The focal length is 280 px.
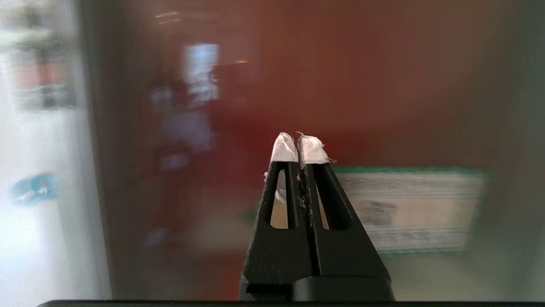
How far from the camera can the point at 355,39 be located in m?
0.27

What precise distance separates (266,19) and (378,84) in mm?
129

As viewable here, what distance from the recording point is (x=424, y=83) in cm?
28.5

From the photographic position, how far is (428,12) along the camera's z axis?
26.7 centimetres

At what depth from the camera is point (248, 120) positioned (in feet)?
0.91

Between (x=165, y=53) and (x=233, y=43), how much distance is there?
0.06 meters

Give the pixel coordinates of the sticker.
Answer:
[417, 209]

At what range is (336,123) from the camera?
0.28m

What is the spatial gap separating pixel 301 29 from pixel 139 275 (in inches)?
12.80

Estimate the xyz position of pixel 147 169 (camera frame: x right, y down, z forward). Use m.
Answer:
(-0.132, 0.016, 0.286)

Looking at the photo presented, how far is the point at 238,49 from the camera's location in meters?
0.26

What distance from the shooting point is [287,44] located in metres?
0.26

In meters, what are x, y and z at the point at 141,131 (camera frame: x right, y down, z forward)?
(-0.134, -0.024, 0.276)

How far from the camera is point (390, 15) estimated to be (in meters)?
0.26

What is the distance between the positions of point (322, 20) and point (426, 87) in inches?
5.09
